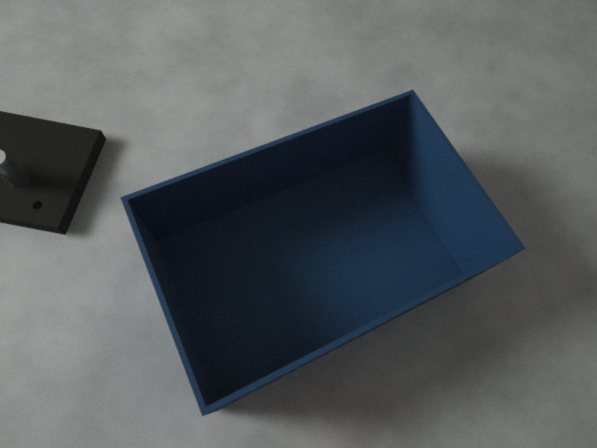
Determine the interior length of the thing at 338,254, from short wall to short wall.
19.3 centimeters

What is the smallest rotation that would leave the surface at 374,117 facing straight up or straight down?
90 deg

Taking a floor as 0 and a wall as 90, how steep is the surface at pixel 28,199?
1 deg

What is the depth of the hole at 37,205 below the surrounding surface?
0.4 centimeters

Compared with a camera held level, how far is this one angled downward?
67 deg

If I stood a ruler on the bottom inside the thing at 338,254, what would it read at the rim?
6.9 centimeters

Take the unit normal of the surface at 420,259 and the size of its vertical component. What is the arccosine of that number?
0 deg

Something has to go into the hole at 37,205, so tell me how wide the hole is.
0.6 centimeters

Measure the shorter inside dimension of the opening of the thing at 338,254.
11.9 centimeters

